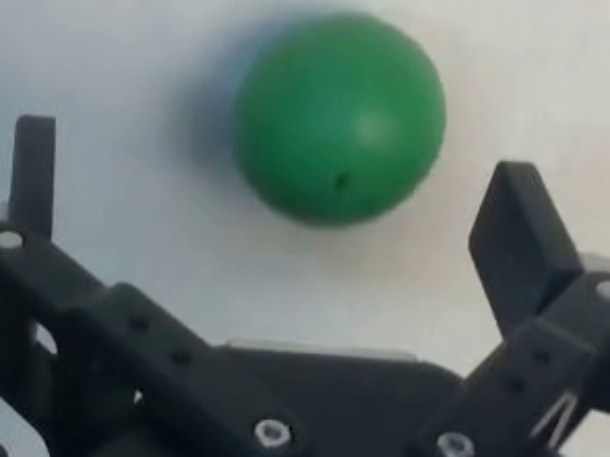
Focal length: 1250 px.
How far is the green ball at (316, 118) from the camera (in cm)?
25.1
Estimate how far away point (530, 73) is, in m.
0.280
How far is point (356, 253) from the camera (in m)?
0.312
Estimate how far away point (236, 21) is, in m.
0.276
